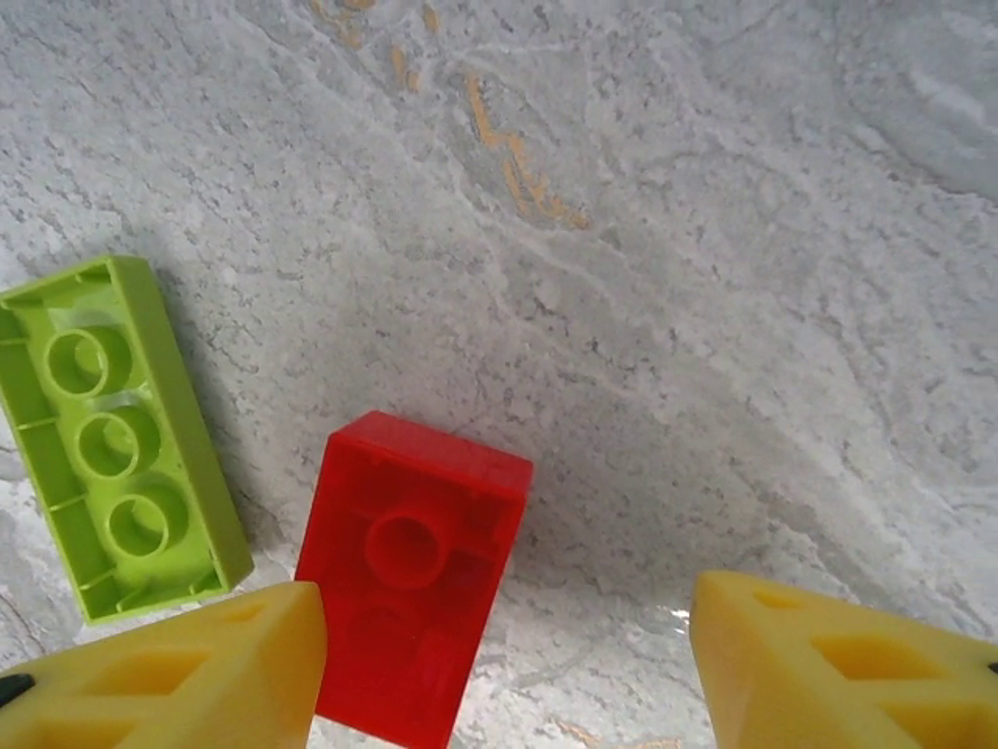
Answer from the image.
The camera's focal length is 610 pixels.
jaw tip to the longer lime brick @ [95, 383] distance: 87 mm
